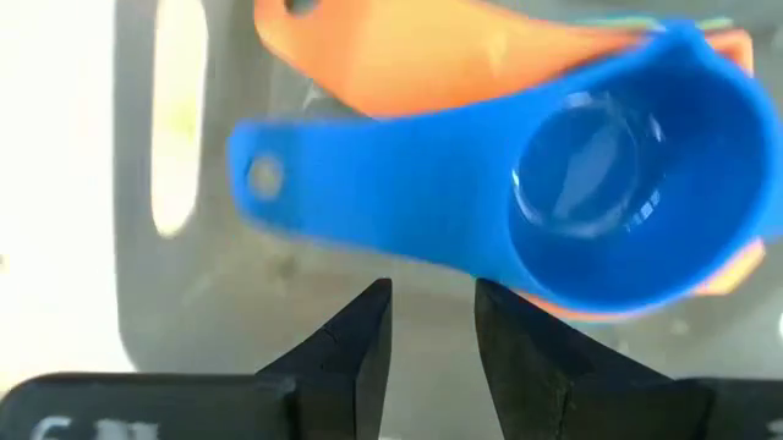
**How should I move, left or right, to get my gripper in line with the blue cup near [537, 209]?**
right

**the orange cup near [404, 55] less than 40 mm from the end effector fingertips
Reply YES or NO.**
NO

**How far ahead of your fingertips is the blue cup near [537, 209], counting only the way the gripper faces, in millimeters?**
25 mm

